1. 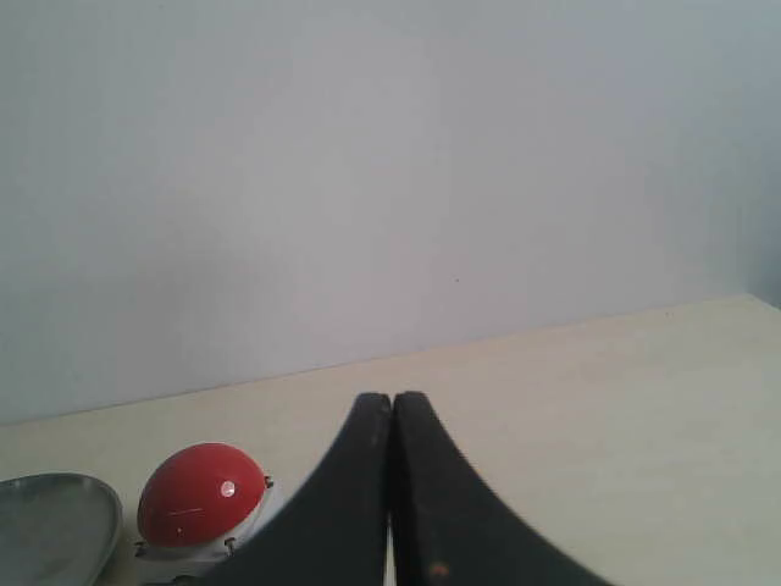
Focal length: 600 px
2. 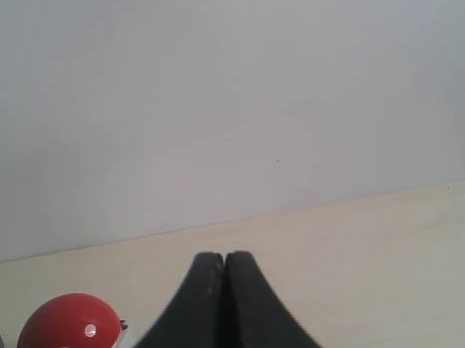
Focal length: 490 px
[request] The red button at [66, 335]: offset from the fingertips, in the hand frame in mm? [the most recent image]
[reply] It's 129 mm to the left, 221 mm down and 240 mm forward.
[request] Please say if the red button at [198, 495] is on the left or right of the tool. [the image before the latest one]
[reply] Looks like left.
